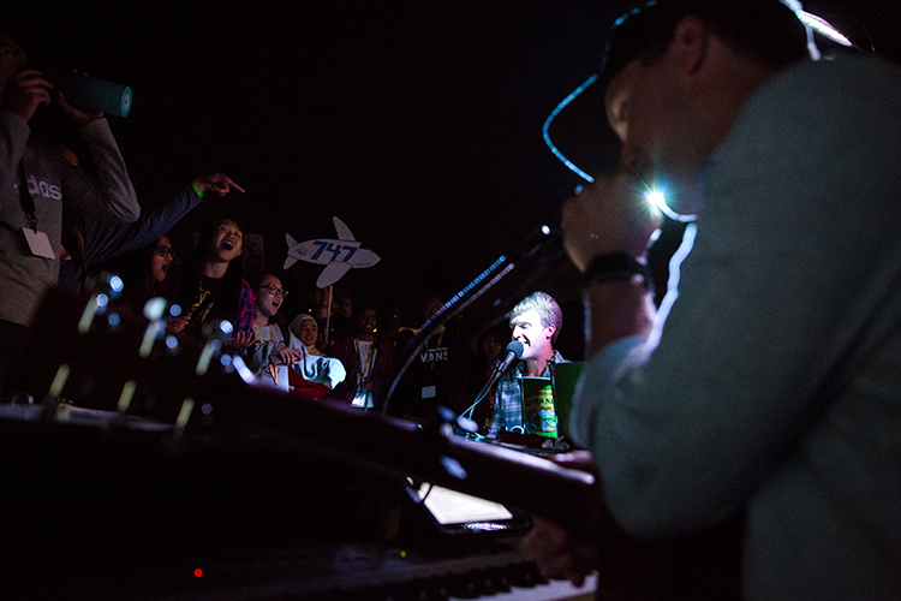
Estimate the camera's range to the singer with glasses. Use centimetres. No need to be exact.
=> Looks like 271 cm.
